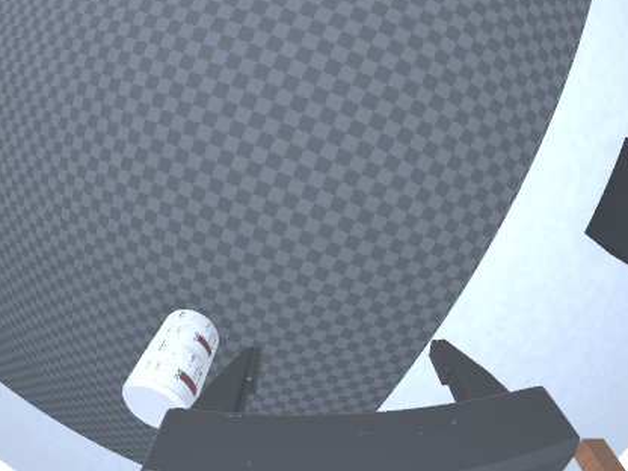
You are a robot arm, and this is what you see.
the can located at (171, 367) camera distance: 25.7 centimeters
the spot at (110, 355) camera distance: 37.4 centimeters
the spot at (296, 189) camera distance: 30.2 centimeters
the spot at (243, 43) camera distance: 25.7 centimeters
the spot at (366, 296) camera distance: 33.8 centimeters
the spot at (44, 169) camera distance: 29.2 centimeters
more distant: the spot at (541, 261) or the spot at (184, 171): the spot at (541, 261)
the spot at (44, 169) to the can located at (171, 367) dist: 26.8 centimeters
